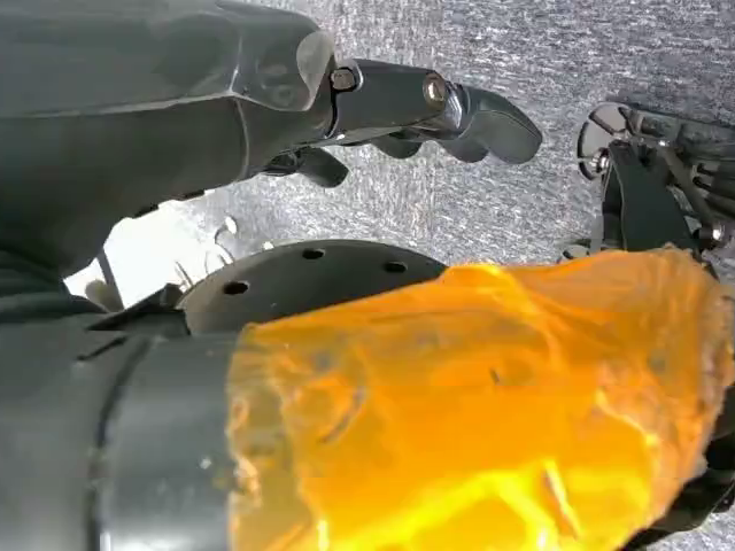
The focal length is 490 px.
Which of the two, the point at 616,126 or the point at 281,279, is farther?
the point at 616,126

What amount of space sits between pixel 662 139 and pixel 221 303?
1.648 ft

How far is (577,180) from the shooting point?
2.110 ft

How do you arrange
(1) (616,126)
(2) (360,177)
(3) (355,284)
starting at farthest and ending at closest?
(2) (360,177) > (1) (616,126) > (3) (355,284)

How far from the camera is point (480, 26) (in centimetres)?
66.4

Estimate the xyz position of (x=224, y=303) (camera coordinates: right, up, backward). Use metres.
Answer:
(-0.045, -0.009, -0.160)

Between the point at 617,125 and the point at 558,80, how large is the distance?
4.10 inches

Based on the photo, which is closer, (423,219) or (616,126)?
(616,126)

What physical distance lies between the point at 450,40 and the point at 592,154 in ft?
0.903

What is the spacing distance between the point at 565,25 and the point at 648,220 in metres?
0.362

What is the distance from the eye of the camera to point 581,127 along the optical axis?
0.588 m

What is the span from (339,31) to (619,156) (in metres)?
0.584

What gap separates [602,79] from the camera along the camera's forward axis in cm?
56.7

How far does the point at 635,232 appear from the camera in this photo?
1.042 feet

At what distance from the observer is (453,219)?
0.848 m

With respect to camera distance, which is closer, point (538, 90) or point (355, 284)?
point (355, 284)

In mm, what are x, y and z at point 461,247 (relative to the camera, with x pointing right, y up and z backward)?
(166, 49, -858)

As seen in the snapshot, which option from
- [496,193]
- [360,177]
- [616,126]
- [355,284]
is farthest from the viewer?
[360,177]

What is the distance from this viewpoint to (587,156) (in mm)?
590

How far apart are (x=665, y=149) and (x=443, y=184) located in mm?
402

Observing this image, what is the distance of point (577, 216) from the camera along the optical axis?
0.665 metres

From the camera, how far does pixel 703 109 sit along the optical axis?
1.630 feet

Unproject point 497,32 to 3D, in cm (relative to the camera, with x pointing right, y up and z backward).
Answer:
(17.6, 32.6, -64.7)
